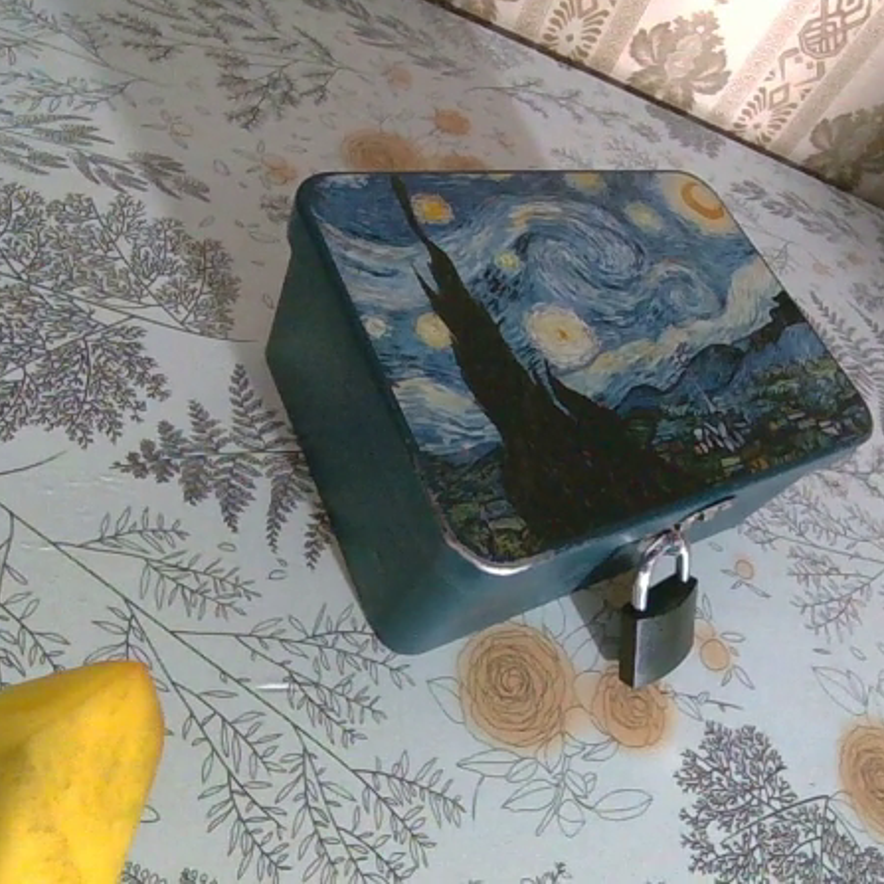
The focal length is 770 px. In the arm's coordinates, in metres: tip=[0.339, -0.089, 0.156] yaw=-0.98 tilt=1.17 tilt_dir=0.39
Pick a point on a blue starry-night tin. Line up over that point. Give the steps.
Blue starry-night tin: at (560, 351)
Where the gripper would land: (306, 864)
Offset right in the picture ~ 0.036 m
Offset up in the picture ~ 0.122 m
Picture right, in the arm's axes = (cos(yaw), sin(yaw)) = (cos(-0.98), sin(-0.98)) = (0.557, -0.830)
Picture up, in the arm's axes = (-sin(yaw), cos(yaw)) = (0.830, 0.557)
Move = offset right * picture right + offset up * picture up = 0.036 * (0.557, -0.830) + 0.122 * (0.830, 0.557) = (0.121, 0.038) m
Goal = tip + move = (0.339, -0.089) + (0.121, 0.038) = (0.460, -0.051) m
Length of the move = sqrt(0.121**2 + 0.038**2) = 0.127 m
Lined up already (within 0.02 m)? 0.127 >= 0.02, so no
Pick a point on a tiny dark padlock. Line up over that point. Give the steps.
Tiny dark padlock: at (659, 619)
Where the gripper would land: (306, 864)
Offset right in the picture ~ 0.093 m
Offset up in the picture ~ 0.069 m
Picture right, in the arm's axes = (cos(yaw), sin(yaw)) = (cos(-0.98), sin(-0.98)) = (0.557, -0.830)
Picture up, in the arm's axes = (-sin(yaw), cos(yaw)) = (0.830, 0.557)
Move = offset right * picture right + offset up * picture up = 0.093 * (0.557, -0.830) + 0.069 * (0.830, 0.557) = (0.109, -0.039) m
Goal = tip + move = (0.339, -0.089) + (0.109, -0.039) = (0.448, -0.128) m
Length of the move = sqrt(0.109**2 + (-0.039)**2) = 0.116 m
Lined up already (within 0.02 m)? 0.116 >= 0.02, so no
